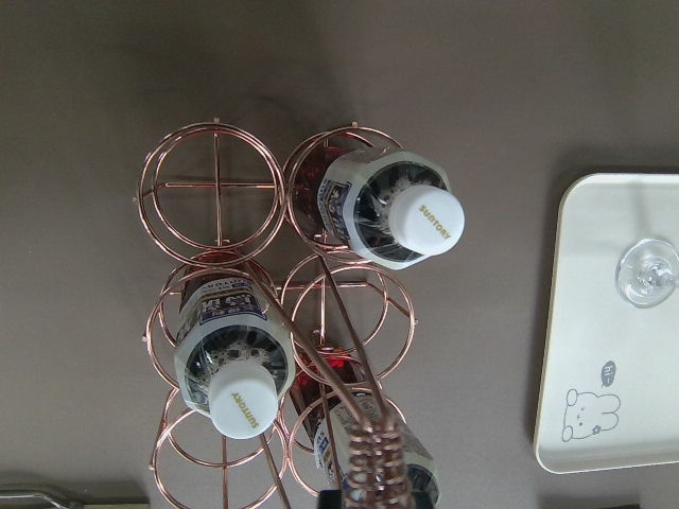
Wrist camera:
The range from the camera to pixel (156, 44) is 379mm.
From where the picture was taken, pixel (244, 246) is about 421mm away.
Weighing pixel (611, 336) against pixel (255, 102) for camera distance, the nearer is pixel (255, 102).
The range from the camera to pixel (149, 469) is 453mm.
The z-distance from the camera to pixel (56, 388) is 425mm.
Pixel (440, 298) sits 460mm from the camera.
